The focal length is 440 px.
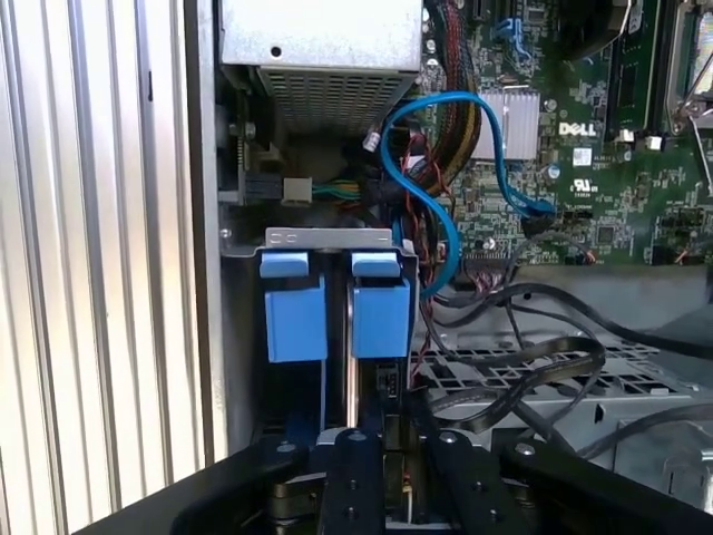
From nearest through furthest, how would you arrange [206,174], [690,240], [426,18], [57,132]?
[206,174] → [426,18] → [57,132] → [690,240]

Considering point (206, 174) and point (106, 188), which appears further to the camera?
point (106, 188)

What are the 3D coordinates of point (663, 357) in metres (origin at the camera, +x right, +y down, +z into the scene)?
(0.199, 0.054, 0.282)

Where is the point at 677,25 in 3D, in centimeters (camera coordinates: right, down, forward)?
(21.2, -16.3, 28.7)

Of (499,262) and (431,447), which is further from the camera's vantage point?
(499,262)

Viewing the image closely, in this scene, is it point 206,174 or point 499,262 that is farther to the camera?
point 499,262

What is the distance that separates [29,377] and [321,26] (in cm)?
30.6

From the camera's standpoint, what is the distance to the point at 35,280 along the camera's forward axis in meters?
0.289

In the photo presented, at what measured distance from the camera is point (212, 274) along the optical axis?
141 millimetres

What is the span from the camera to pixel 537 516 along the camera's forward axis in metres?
0.095

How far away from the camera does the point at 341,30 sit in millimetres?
135

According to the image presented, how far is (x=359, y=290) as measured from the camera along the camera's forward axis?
0.157 m

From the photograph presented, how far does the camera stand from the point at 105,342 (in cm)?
30.1

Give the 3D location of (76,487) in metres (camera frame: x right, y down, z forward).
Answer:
(-0.200, 0.153, 0.311)

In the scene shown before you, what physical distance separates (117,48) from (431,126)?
0.671 feet

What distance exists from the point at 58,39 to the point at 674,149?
0.412 m

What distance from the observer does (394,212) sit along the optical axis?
0.782ft

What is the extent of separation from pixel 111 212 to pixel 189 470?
19.1 centimetres

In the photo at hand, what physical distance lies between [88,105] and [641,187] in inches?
14.70

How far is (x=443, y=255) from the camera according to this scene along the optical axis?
0.968 ft

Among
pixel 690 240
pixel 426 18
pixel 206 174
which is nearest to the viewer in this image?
pixel 206 174

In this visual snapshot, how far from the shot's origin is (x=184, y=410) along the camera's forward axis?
313mm

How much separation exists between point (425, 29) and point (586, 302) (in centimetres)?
22.5
